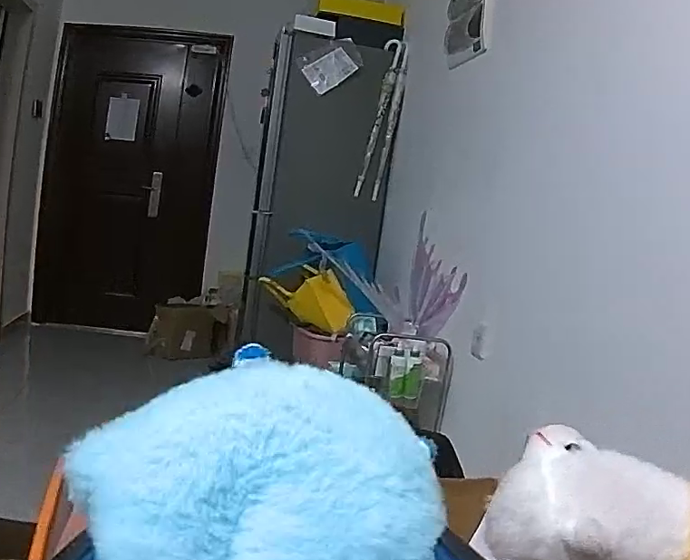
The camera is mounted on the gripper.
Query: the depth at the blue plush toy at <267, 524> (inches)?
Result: about 4.8 in
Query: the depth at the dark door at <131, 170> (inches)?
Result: about 174.2 in
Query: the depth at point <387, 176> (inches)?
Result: about 117.8 in
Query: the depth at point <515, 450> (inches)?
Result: about 60.1 in
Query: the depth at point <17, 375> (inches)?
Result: about 124.6 in
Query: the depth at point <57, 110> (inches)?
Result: about 167.9 in
